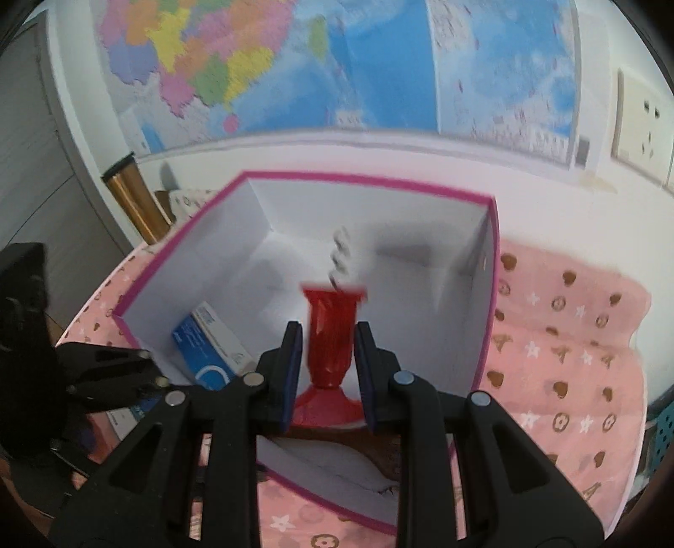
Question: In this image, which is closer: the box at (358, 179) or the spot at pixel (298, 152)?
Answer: the box at (358, 179)

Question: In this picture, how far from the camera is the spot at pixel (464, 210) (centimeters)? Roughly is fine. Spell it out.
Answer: twenty centimetres

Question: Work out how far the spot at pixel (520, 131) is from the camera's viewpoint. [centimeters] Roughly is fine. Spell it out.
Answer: fifteen centimetres

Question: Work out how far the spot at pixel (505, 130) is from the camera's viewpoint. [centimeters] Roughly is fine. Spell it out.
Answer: sixteen centimetres

